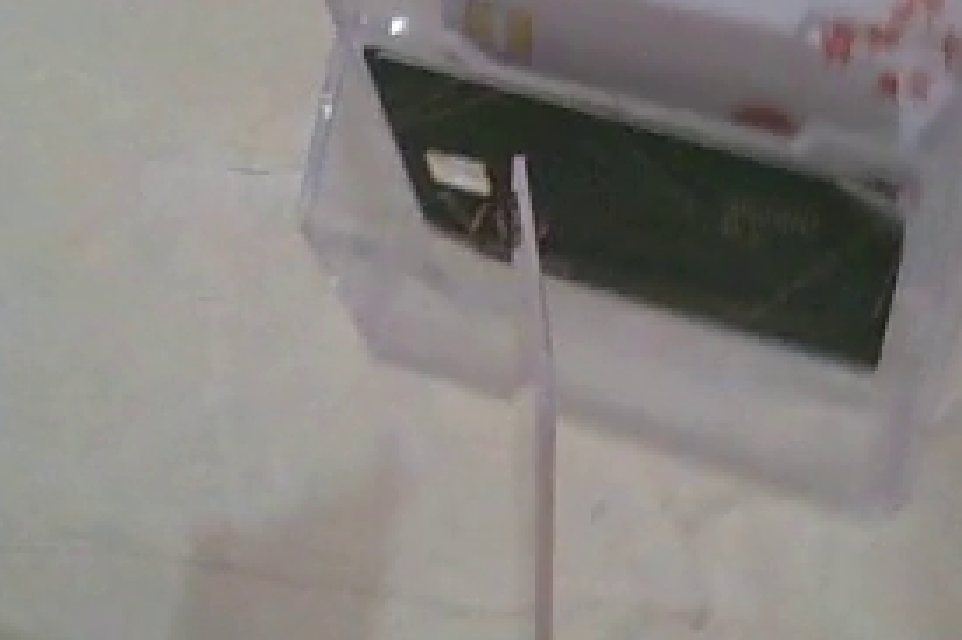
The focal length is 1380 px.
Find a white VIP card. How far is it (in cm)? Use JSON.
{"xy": [739, 15], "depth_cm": 20.3}
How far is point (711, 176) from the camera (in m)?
0.205
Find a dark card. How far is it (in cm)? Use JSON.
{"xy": [764, 250], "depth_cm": 21.6}
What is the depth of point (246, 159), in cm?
28.1
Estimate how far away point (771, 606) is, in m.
0.245
